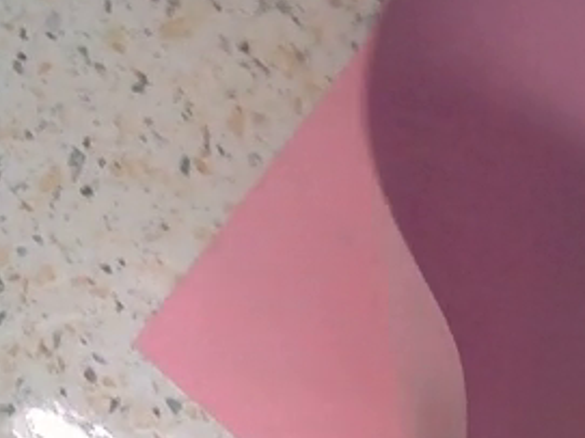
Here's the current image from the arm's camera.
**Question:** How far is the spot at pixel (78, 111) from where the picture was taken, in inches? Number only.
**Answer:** 6.3

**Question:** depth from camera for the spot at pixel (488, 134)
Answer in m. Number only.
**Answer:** 0.137

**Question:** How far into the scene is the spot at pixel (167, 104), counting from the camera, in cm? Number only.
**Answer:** 15.6

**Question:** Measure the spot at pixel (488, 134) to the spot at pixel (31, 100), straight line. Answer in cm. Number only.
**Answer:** 8.4

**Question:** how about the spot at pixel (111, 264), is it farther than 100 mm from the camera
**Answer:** Yes.

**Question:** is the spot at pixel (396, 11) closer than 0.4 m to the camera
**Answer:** Yes.

